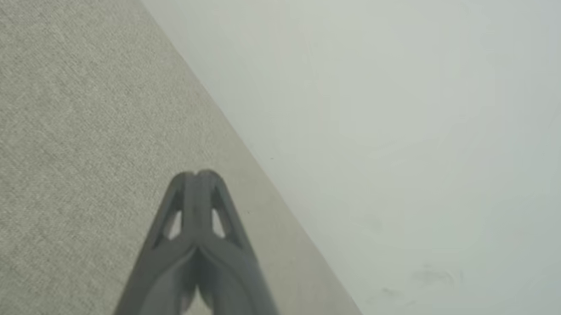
Give me the range from the camera to pixel (502, 163).
Answer: approximately 0.750 m
Compute the depth of pixel (314, 185) in camera coordinates.
Answer: approximately 0.766 m
Find the distance between pixel (502, 163) and pixel (468, 78).
Answer: approximately 0.180 m
If I'm looking through this camera, how far away is pixel (455, 142)?
Answer: approximately 0.723 m
Pixel (6, 222) vs pixel (468, 78): is the first one nearer the camera? Return a boolean.
Answer: true
